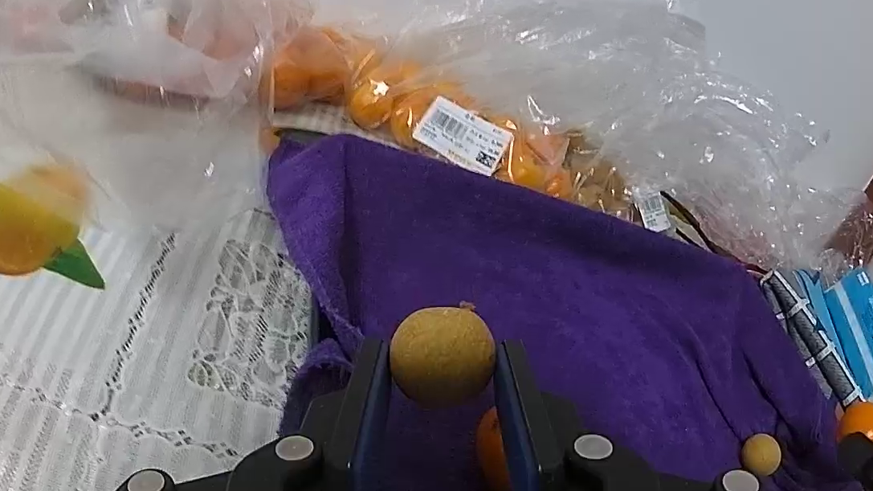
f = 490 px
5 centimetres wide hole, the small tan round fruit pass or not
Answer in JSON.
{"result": true}
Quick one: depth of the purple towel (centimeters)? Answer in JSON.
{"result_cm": 28.2}
